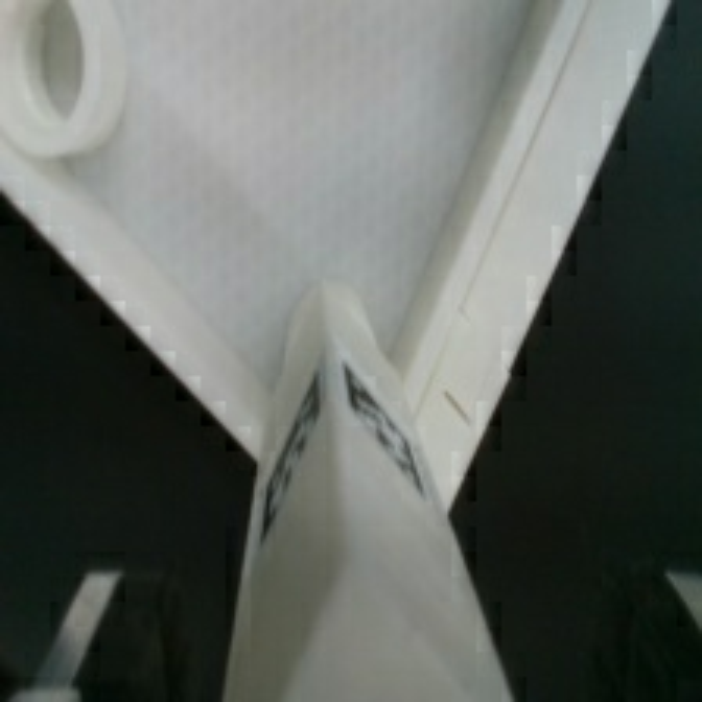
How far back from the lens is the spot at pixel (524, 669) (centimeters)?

21.0 cm

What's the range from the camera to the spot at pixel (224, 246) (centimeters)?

17.3 cm

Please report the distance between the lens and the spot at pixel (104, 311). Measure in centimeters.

17.5 cm

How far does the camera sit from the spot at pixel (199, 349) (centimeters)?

15.7 cm

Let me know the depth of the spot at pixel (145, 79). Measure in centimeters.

16.3 cm

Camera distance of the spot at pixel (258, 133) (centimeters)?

16.9 cm

